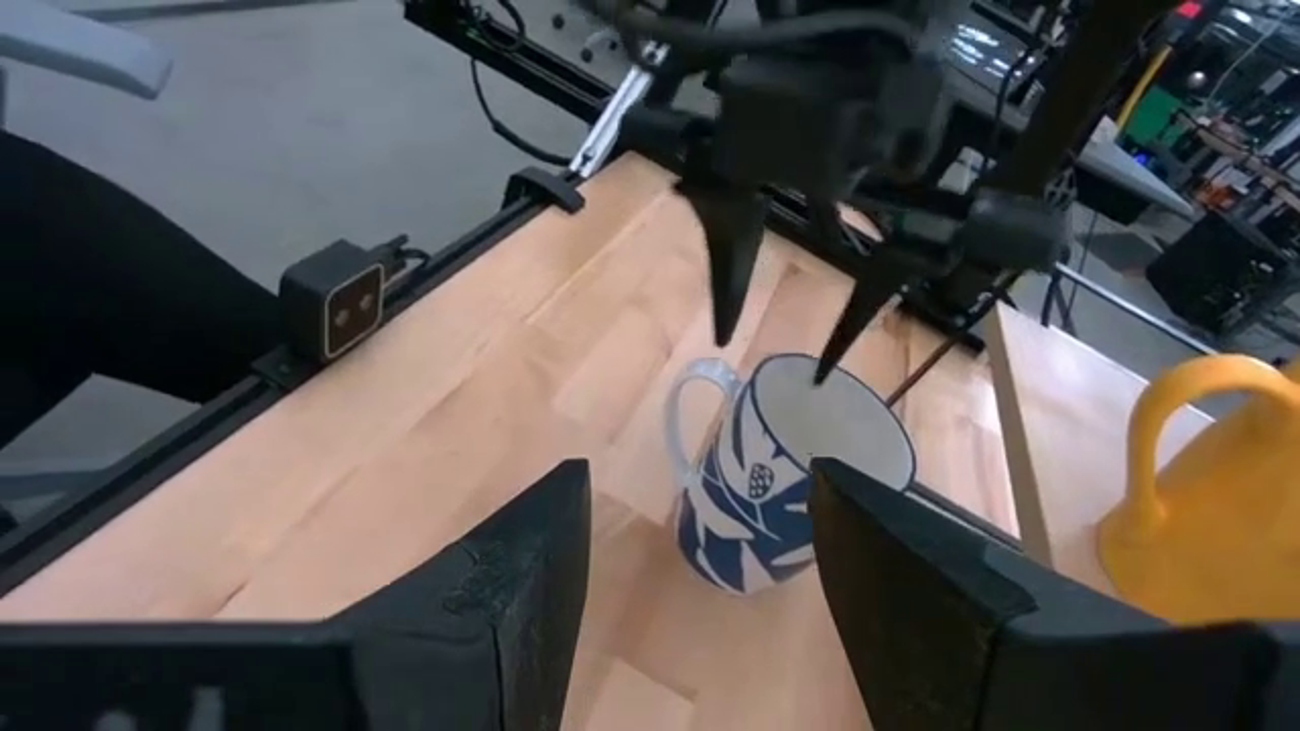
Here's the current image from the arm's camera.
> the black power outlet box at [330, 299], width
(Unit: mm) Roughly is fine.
roughly 53 millimetres
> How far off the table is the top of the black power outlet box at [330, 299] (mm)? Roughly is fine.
roughly 53 millimetres
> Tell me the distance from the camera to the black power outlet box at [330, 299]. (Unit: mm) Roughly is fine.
roughly 314 millimetres
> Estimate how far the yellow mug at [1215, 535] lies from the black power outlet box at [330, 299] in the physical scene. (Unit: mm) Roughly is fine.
roughly 354 millimetres
